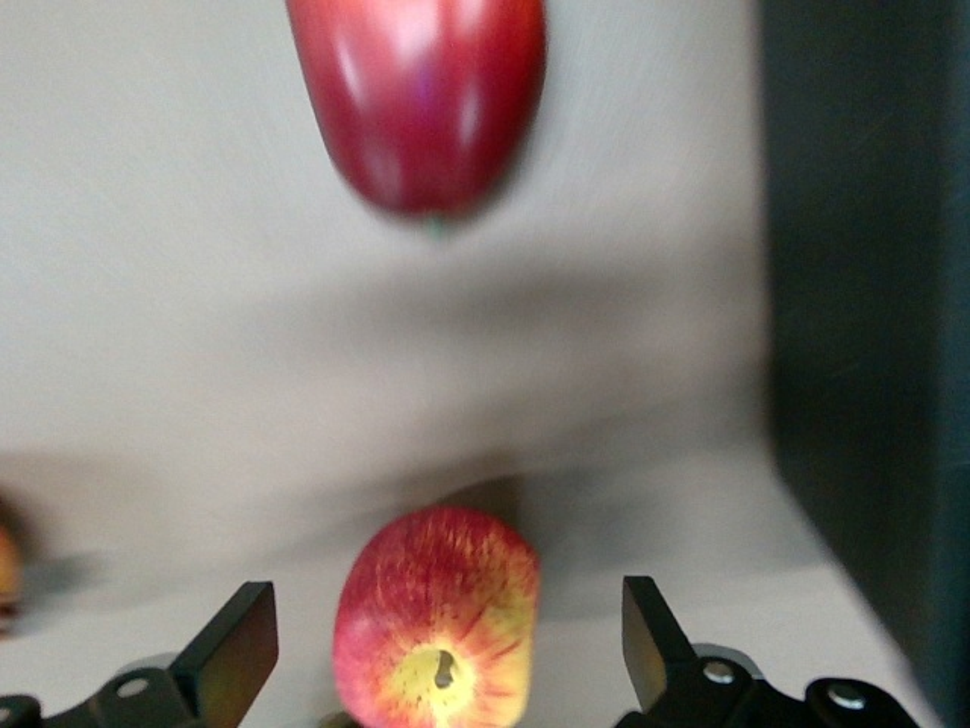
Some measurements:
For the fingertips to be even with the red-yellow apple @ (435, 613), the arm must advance 0.007m.
